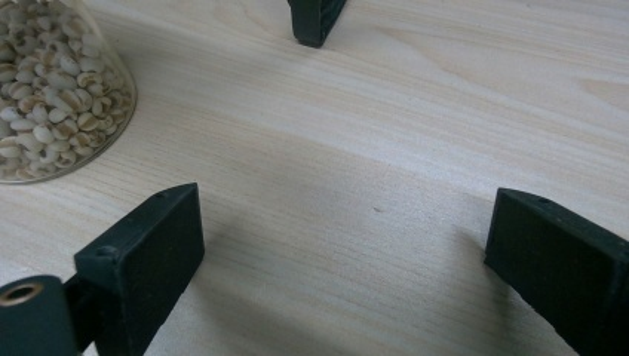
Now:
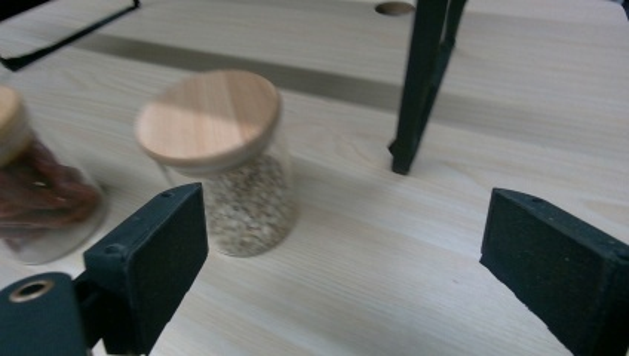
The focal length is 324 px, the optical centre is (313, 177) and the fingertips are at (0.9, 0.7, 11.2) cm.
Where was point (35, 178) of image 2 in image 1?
out of view
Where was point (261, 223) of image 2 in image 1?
[36, 121]
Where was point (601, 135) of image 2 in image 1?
out of view
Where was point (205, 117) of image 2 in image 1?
out of view
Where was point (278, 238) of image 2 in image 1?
[82, 148]
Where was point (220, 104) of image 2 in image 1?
out of view
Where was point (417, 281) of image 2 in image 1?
[311, 210]
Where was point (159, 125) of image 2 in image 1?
out of view
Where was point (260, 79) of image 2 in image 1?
out of view
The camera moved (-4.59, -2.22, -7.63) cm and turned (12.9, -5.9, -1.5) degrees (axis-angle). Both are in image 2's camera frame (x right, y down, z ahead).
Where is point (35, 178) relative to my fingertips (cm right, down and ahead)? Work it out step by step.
Same point in image 1: out of view, so can't triangulate
Depth ≈ 17.0 cm
Right of the camera ≈ -14.8 cm
Down from the camera ≈ 0.0 cm
From the fingertips = (right, down, depth) − fingertips = (-14.8, 0.0, 17.0) − (0.9, 0.7, 11.2) = (-15.7, -0.7, 5.8) cm
Is that point where the fingertips would close? no
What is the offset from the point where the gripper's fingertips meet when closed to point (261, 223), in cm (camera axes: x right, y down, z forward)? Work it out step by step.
Same point in image 1: (36, 121)
Lens distortion: small
Without the rotation = (36, 121) rotated by (-12.9, 5.9, 1.5) degrees = (93, 190)
Shift in x = 93 − 261 = -168 px
Pixels from centre = 93 − 313 = -220 px
Depth = (focal length × move right − pixels from centre × move ahead) ÷ shift = (324 × (-4.59) − (-220) × (-7.63)) ÷ (-168) = (-1487.16 − 1678.6) ÷ (-168) = -3165.76 ÷ (-168) = 18.8 cm
Right of the camera = (x − centre x) × depth ÷ focal length = (261 − 313) × 18.8 ÷ 324 = -3.0 cm
Down from the camera = (y − centre y) × depth ÷ focal length = (223 − 177) × 18.8 ÷ 324 = 2.7 cm
From the fingertips = (right, down, depth) − fingertips = (-3.0, 2.7, 18.8) − (0.9, 0.7, 11.2) = (-3.9, 2.0, 7.6) cm
Is that point where the fingertips would close? no
